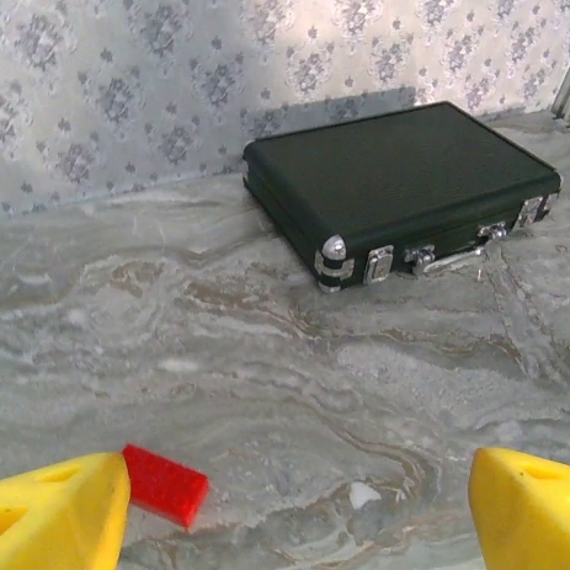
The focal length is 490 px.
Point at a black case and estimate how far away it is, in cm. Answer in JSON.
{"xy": [378, 196], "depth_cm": 46.9}
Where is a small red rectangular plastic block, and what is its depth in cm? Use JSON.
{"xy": [168, 489], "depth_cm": 31.6}
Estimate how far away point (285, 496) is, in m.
0.34
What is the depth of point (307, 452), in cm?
36.0
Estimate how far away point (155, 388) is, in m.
0.39
